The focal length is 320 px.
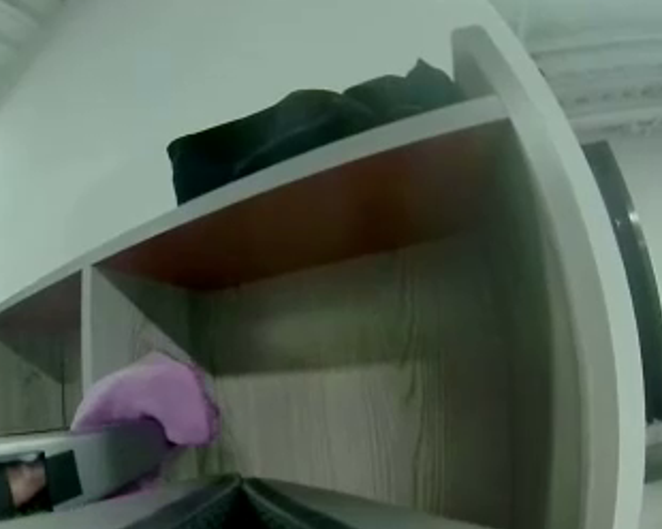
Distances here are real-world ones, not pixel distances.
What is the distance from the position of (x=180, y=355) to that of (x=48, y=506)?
0.177 meters

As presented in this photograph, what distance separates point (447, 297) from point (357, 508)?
0.185 meters

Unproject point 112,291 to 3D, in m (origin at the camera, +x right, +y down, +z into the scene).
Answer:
(-0.152, 0.015, 0.191)

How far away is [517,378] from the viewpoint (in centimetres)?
18.7

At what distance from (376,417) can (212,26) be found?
1.793ft

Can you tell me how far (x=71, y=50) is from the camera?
0.662 m

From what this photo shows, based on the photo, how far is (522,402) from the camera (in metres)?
0.179

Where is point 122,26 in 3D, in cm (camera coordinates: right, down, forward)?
(-41.7, -55.9, 54.9)

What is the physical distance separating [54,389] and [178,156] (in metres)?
0.400

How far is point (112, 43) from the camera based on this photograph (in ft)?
1.784

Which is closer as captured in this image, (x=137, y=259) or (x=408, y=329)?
(x=137, y=259)

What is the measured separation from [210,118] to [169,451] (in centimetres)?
36.5

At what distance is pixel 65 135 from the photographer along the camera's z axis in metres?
0.519

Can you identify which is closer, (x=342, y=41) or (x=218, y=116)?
(x=342, y=41)

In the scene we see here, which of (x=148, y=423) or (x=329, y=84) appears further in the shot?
(x=329, y=84)

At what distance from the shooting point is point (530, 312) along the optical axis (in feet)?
0.490

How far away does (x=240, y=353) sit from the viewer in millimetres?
276

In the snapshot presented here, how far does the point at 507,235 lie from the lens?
0.557ft

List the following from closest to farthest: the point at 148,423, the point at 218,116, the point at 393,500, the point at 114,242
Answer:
the point at 148,423, the point at 114,242, the point at 393,500, the point at 218,116

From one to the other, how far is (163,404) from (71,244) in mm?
444

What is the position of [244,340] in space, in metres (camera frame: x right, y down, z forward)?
(-0.077, 0.068, 0.277)

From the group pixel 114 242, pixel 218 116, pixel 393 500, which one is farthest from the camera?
pixel 218 116

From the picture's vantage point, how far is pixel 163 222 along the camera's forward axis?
16.3 cm
